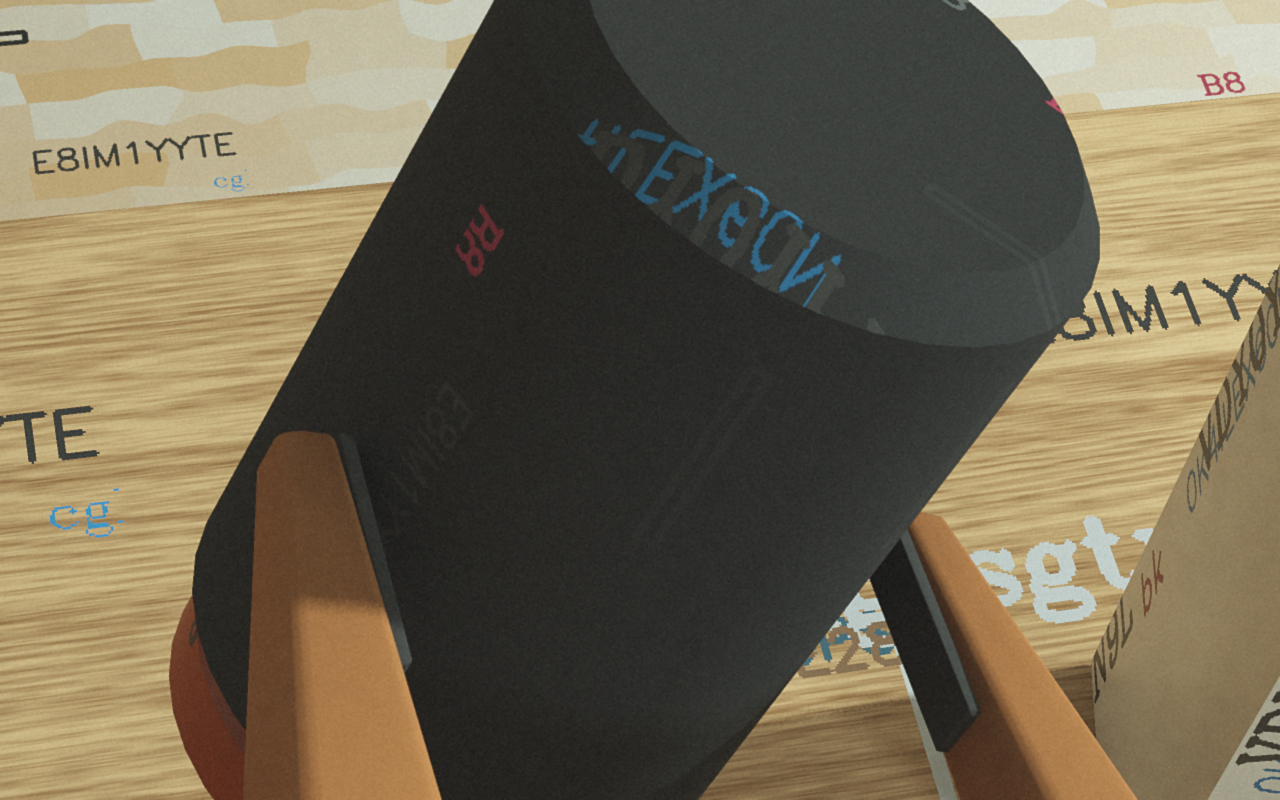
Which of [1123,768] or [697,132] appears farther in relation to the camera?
[1123,768]

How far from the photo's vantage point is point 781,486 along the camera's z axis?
0.351 meters

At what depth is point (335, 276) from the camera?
0.638m

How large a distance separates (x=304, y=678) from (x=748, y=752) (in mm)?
260

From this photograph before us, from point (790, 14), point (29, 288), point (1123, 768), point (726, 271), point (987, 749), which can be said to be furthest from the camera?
point (29, 288)

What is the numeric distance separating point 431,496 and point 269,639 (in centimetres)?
3.2

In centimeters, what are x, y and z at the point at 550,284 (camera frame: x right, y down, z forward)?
(-1.0, -1.3, 34.2)

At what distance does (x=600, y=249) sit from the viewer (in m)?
0.337

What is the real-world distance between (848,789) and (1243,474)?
0.116m

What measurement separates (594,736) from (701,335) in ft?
0.221

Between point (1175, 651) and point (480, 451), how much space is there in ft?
0.721

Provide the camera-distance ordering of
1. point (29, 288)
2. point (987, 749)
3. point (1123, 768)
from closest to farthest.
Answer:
1. point (987, 749)
2. point (1123, 768)
3. point (29, 288)

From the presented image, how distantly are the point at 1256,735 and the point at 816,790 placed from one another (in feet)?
0.373

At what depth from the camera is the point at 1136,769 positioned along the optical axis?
22.05 inches

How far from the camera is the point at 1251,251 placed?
2.202ft

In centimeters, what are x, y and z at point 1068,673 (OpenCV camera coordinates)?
(8.6, 5.5, 60.3)

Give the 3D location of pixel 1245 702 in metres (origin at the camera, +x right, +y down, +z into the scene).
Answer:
(0.100, 0.050, 0.493)

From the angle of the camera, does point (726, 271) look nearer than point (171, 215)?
Yes

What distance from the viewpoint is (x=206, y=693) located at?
0.410 meters

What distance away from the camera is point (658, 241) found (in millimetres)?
332

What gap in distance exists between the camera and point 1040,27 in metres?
1.557

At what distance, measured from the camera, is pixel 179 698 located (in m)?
0.417
